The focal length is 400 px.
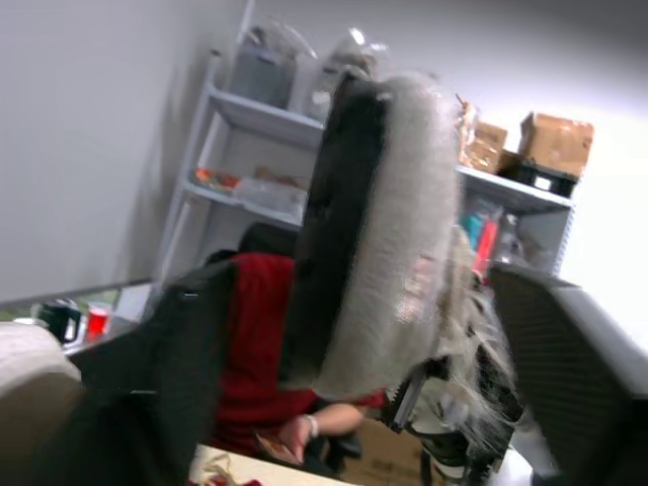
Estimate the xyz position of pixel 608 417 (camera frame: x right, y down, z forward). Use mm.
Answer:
(44, 27, 61)

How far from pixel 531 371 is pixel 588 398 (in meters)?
0.02

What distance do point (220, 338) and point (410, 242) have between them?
0.05 m

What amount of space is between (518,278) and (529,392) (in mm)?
24

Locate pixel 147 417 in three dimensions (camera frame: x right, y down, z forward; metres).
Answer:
(-0.029, 0.029, 0.065)

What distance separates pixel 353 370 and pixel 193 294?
0.04 meters

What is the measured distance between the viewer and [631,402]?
5.9 cm

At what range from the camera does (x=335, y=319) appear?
9.9 cm

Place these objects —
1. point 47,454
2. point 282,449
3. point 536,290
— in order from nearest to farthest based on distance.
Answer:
point 47,454 → point 536,290 → point 282,449

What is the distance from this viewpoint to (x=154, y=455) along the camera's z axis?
0.227 ft

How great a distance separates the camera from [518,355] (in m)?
0.09

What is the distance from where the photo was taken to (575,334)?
2.73 inches

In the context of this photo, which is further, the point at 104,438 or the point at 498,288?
the point at 498,288

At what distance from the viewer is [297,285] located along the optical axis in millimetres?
108

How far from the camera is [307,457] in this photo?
2.917 ft

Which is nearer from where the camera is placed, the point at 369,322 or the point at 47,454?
the point at 47,454

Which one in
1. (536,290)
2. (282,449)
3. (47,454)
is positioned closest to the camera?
(47,454)

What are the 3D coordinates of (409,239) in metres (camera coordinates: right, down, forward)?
(0.021, -0.001, 0.097)

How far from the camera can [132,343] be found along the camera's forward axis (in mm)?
68

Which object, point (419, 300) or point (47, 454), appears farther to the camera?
point (419, 300)

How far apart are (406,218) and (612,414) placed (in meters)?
0.05

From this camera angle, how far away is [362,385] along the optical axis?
3.99 inches

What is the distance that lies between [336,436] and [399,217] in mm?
1019
